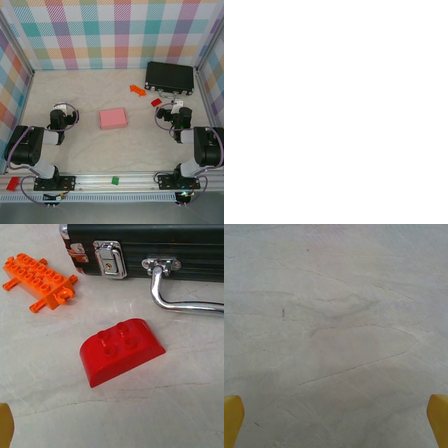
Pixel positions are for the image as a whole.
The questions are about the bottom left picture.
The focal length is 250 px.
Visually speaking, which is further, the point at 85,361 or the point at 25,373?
the point at 25,373

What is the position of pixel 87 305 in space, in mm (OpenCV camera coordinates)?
(-24, -31, 252)

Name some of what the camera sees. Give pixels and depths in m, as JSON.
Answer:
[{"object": "black case", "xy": [205, 225], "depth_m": 0.183}, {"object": "chrome handle", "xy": [215, 307], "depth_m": 0.197}, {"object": "red rounded brick", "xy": [121, 351], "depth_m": 0.186}]

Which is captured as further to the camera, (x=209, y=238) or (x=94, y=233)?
(x=94, y=233)

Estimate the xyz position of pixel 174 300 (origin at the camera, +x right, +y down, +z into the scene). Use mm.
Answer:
(58, -33, 227)

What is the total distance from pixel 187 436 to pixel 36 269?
0.223 m

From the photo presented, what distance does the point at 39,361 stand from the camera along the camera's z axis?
8.76 inches

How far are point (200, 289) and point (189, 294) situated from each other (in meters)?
0.011

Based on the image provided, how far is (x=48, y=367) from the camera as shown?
0.217 meters

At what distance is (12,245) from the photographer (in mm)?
372

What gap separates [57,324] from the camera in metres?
0.245

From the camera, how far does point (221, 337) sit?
19.1 cm

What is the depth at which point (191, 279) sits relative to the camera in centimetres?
22.4

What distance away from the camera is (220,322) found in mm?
200

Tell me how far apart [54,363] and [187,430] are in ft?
0.387

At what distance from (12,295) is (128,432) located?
0.686 feet

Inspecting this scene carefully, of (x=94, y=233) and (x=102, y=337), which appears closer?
(x=102, y=337)

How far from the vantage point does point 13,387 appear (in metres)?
0.213
